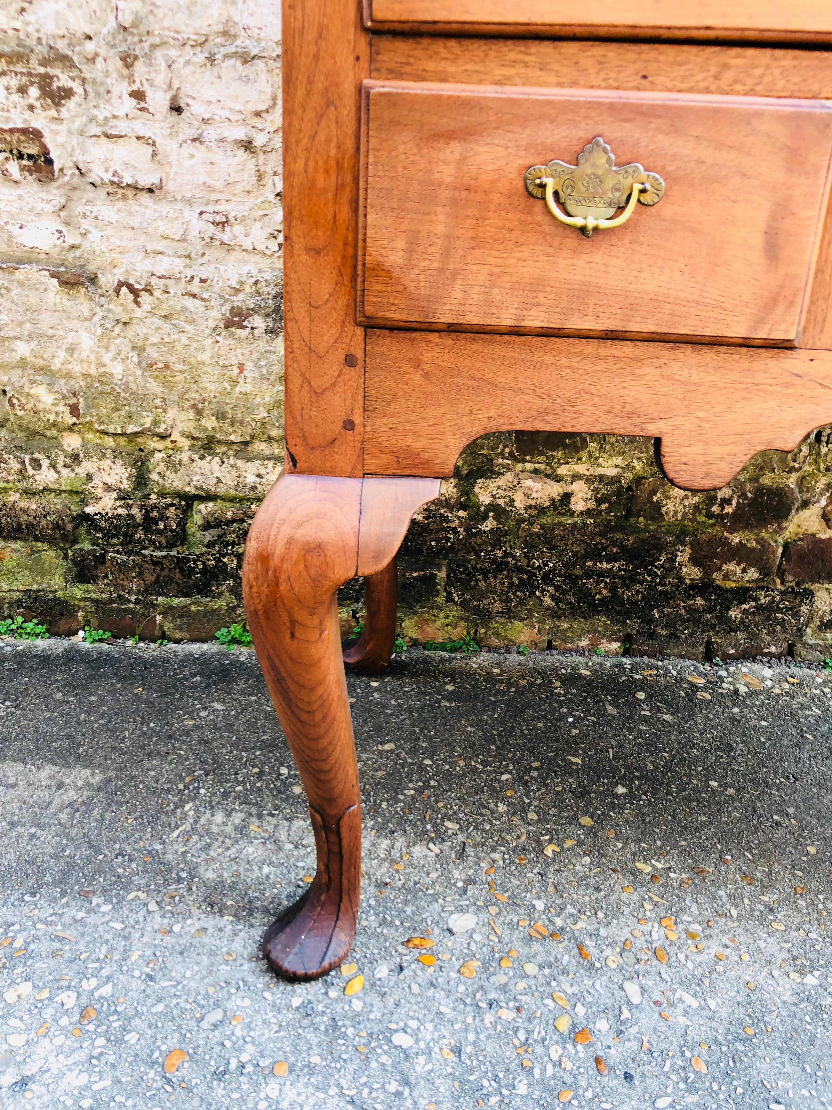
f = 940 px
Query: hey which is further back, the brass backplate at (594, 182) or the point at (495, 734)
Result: Of the brass backplate at (594, 182) and the point at (495, 734), the camera is farther from the point at (495, 734).
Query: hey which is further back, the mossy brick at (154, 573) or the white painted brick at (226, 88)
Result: Of the mossy brick at (154, 573) and the white painted brick at (226, 88), the camera is farther from the mossy brick.
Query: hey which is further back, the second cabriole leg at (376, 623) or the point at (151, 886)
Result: Of the second cabriole leg at (376, 623) and the point at (151, 886), the camera is farther from the second cabriole leg at (376, 623).
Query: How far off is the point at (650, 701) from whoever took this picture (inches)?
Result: Relative to the camera, the point at (650, 701) sits at a depth of 44.7 inches.
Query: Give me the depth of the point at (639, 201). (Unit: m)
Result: The depth of the point at (639, 201) is 0.615 meters.
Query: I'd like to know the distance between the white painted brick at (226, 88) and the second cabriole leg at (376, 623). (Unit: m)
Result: The 3D distance between the white painted brick at (226, 88) and the second cabriole leg at (376, 623) comes to 0.620 meters.
